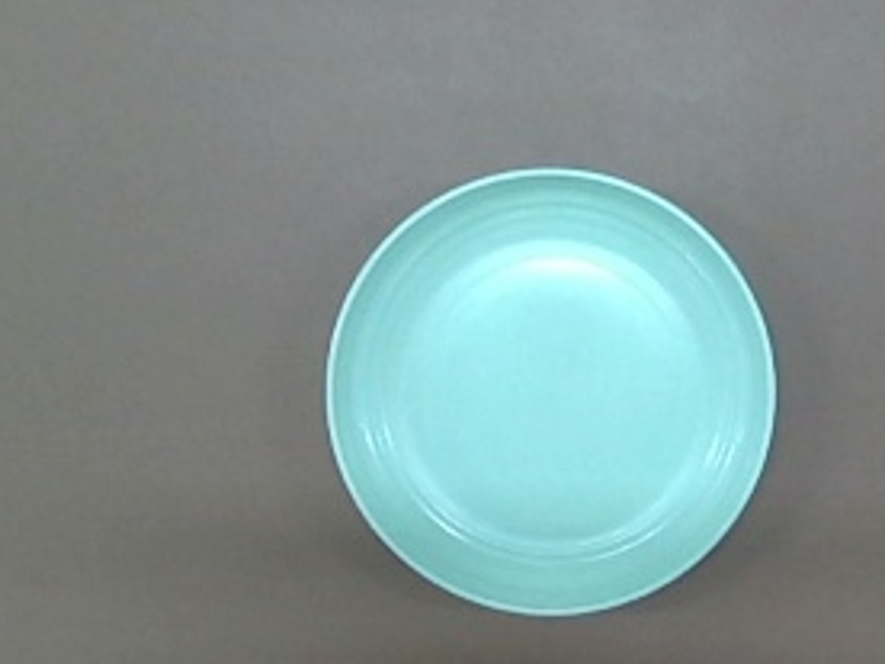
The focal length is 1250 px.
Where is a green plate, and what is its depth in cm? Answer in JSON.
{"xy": [546, 389], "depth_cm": 56.3}
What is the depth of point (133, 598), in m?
0.578
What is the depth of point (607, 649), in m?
0.582
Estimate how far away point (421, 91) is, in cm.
55.9
